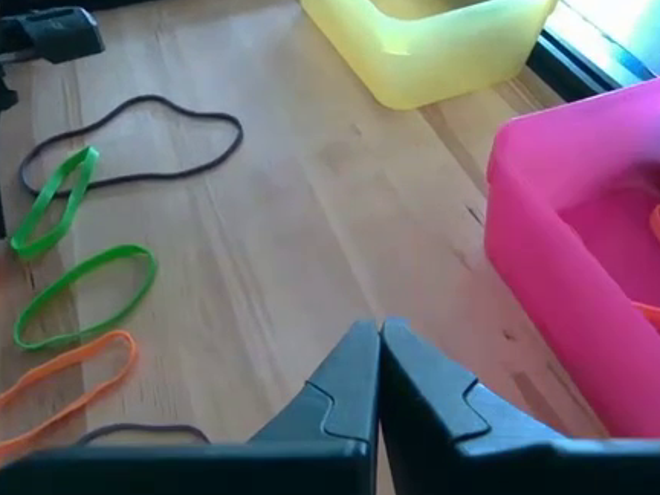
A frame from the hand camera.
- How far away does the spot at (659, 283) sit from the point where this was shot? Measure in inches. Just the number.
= 9.4
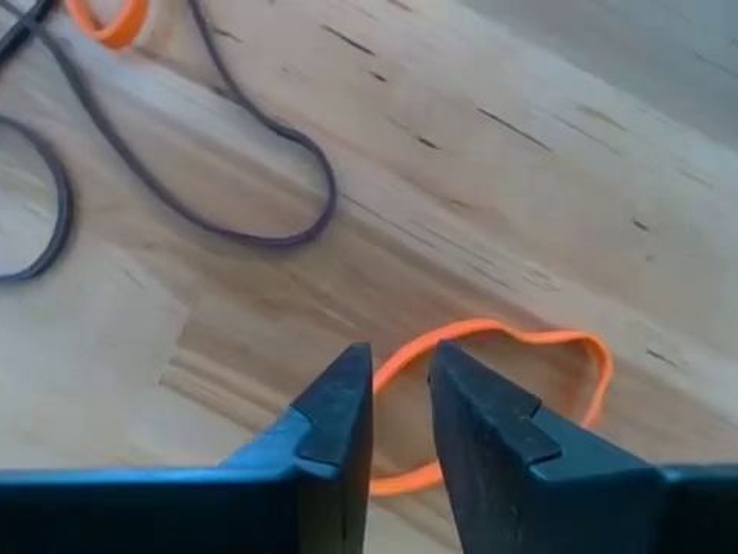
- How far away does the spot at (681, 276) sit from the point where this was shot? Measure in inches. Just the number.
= 4.9
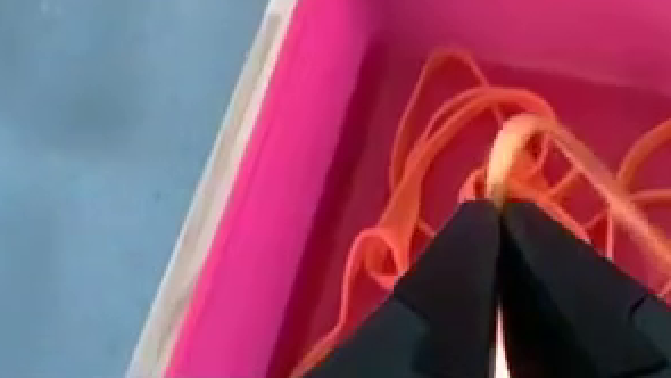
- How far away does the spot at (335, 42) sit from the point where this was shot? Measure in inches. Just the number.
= 8.2
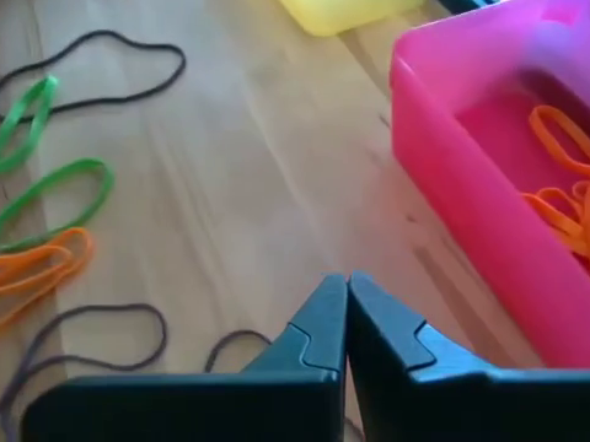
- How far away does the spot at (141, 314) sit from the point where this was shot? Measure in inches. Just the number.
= 7.8
